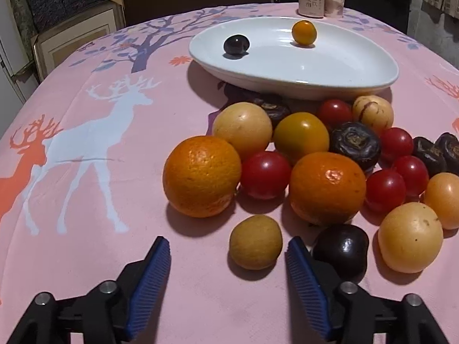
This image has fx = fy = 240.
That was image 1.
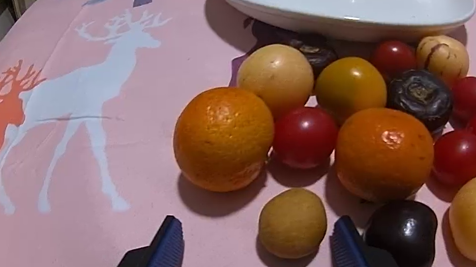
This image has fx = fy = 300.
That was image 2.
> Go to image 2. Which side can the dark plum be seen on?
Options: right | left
right
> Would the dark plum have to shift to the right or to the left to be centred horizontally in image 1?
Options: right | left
left
